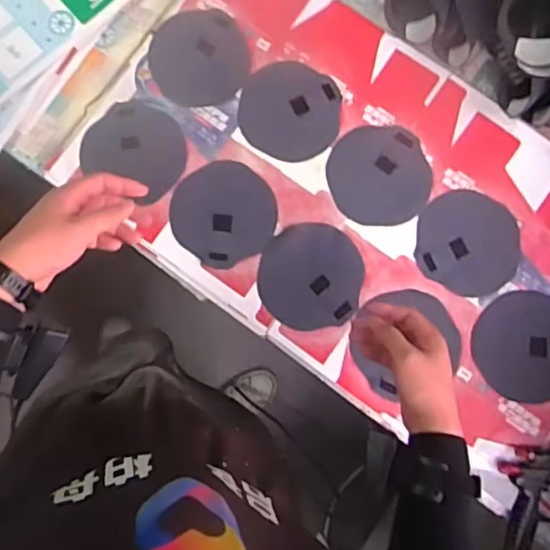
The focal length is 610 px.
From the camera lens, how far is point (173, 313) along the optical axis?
166.4 centimetres

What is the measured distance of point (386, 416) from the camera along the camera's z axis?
877 millimetres

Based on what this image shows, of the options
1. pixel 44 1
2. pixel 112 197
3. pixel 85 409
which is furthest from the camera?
pixel 44 1

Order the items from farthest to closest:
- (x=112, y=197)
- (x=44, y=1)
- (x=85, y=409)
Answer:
(x=44, y=1) → (x=85, y=409) → (x=112, y=197)

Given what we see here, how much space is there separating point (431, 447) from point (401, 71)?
1.790 feet

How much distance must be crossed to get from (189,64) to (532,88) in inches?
19.03

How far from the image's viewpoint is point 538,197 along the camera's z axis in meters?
0.92

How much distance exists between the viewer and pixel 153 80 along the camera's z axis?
88.0 cm

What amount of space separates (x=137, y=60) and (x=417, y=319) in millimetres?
551

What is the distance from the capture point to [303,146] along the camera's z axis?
89.4cm

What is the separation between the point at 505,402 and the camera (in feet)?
3.03

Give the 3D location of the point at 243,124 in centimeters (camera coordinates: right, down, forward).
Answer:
(-4.7, -22.4, 88.7)

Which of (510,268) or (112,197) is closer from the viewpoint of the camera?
(112,197)

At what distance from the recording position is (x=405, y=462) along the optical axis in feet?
2.10

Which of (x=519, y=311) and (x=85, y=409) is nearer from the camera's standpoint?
(x=85, y=409)

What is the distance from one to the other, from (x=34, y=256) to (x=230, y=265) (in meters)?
0.39

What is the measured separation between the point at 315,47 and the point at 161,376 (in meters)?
0.53

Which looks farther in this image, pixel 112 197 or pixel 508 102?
pixel 508 102

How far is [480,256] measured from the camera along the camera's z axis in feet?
2.99

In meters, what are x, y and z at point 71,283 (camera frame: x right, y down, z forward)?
(-0.538, 0.023, 1.582)

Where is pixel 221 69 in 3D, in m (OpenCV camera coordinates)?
(-0.080, -0.309, 0.885)

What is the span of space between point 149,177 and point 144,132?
0.221 feet

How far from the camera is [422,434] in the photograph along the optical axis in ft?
2.13
